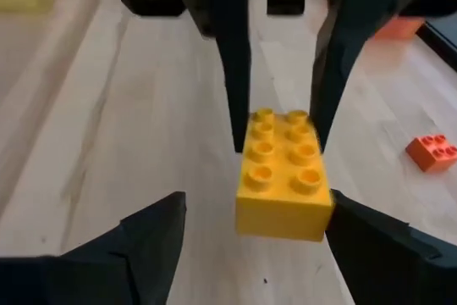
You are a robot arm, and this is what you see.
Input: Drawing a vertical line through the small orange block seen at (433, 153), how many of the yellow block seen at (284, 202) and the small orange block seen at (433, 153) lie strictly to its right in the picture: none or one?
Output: none
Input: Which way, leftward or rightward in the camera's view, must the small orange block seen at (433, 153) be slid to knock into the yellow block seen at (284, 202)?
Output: leftward
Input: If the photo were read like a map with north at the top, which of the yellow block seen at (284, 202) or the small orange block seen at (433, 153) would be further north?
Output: the small orange block
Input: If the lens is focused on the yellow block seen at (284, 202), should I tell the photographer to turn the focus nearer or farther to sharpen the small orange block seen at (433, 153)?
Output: farther
